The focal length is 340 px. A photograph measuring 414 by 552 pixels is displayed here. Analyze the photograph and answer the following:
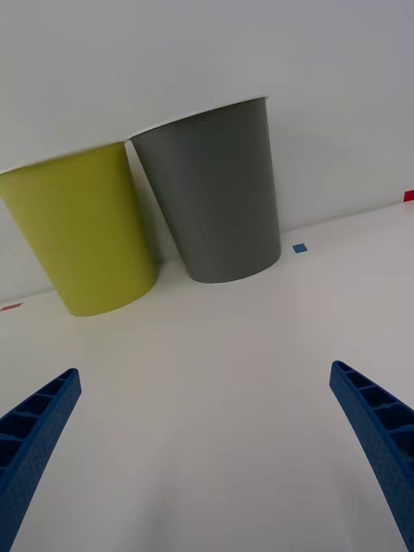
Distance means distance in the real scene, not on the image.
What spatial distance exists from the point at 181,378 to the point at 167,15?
0.521m

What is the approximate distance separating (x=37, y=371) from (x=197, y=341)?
0.201m

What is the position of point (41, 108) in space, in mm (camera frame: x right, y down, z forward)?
(-273, -281, 557)

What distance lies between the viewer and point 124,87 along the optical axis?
54.3 cm

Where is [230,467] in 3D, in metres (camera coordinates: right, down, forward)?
(0.016, 0.125, 0.220)

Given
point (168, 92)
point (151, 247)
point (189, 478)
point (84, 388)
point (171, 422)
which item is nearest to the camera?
point (189, 478)

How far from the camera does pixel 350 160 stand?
59.4 cm

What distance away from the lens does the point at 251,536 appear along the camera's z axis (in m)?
0.180

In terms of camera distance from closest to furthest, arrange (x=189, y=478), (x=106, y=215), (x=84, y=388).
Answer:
(x=189, y=478), (x=84, y=388), (x=106, y=215)

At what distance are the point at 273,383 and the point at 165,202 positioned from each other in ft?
0.984

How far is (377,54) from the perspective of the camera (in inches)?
20.64

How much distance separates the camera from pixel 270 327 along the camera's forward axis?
1.184 feet

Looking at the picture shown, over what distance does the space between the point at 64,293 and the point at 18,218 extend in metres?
0.126

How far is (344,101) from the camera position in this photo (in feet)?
1.813

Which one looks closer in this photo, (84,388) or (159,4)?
(84,388)

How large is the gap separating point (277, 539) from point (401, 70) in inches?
25.56

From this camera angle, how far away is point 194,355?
34.9 centimetres

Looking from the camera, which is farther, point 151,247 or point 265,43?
point 151,247

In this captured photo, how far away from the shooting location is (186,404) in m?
0.287

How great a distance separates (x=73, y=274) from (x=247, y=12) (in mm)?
467

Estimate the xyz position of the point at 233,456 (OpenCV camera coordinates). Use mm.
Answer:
(19, 122, 227)

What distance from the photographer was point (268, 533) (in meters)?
0.178

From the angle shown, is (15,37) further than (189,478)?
Yes
